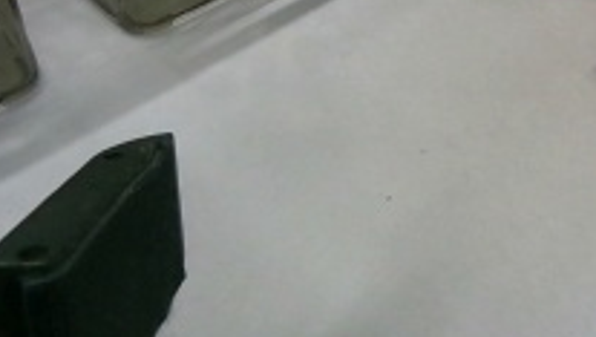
Input: Depth of the spot at <421, 306> from the viewer? Answer in a sentence.
Output: The distance between the camera and the spot at <421, 306> comes out to 15.7 cm.
Input: Range to the spot at <424, 254>? Answer in a sentence.
Output: Looking through the camera, the spot at <424, 254> is about 16.7 cm away.
Input: Give me the range from the camera to the spot at <220, 269>. Answer in a sentence.
Output: Measured from the camera, the spot at <220, 269> is 16.2 cm away.
